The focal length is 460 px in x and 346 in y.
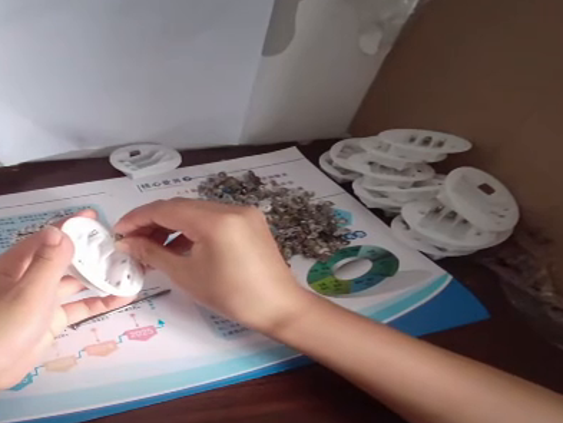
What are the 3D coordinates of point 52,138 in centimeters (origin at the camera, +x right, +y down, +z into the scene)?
(-22.0, -9.9, 43.5)

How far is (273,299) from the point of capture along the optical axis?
0.807 ft

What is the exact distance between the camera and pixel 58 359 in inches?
9.85

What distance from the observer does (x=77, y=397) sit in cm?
22.7

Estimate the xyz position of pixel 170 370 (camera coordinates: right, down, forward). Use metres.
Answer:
(-0.065, 0.128, 0.261)

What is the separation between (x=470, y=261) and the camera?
1.350 ft

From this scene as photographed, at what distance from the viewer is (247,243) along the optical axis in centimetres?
24.5

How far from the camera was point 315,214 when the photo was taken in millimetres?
434

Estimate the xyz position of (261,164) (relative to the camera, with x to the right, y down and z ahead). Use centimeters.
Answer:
(-2.3, -6.1, 49.4)

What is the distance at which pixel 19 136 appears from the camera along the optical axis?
16.47 inches

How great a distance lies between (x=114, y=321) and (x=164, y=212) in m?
0.113

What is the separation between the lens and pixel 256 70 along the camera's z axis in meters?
0.464

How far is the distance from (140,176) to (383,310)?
26.5 centimetres

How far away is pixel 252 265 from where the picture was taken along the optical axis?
244 mm

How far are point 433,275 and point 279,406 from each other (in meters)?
0.189

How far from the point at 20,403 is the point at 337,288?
0.246m
